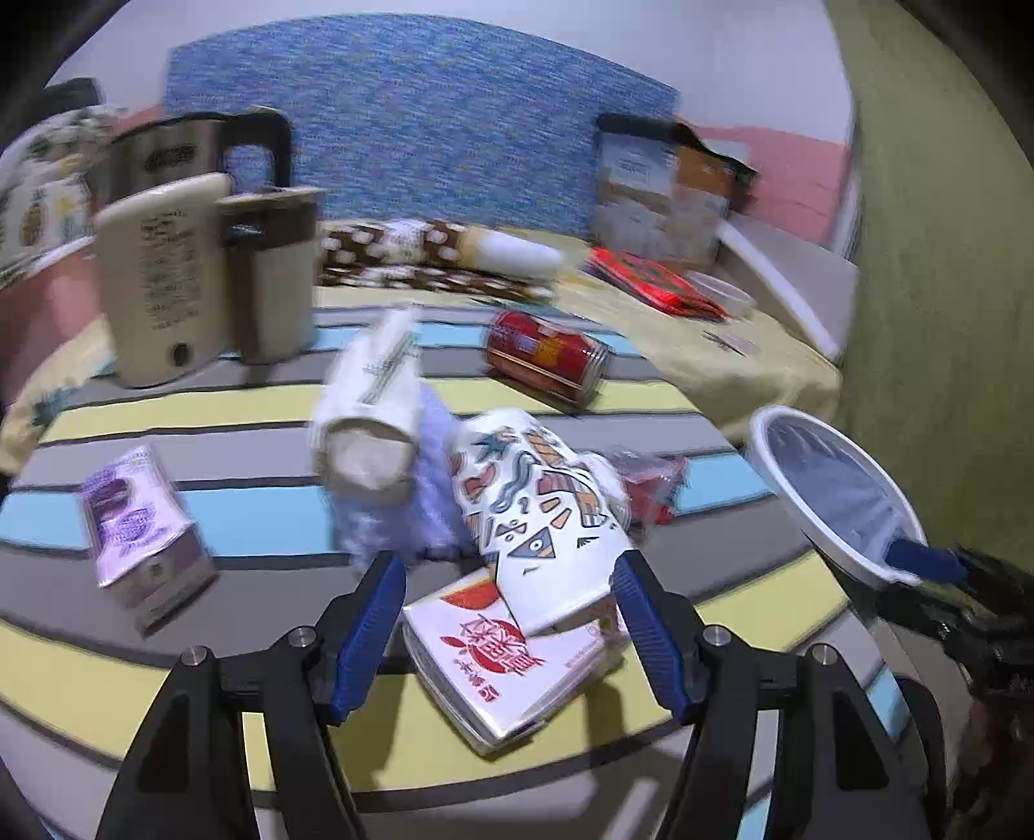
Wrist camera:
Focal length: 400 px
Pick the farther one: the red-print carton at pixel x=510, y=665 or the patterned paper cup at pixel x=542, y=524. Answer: the patterned paper cup
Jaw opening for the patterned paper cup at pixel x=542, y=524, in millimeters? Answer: around 49 millimeters
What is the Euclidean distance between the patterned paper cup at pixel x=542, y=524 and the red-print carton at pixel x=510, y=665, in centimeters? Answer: around 4.7 centimeters
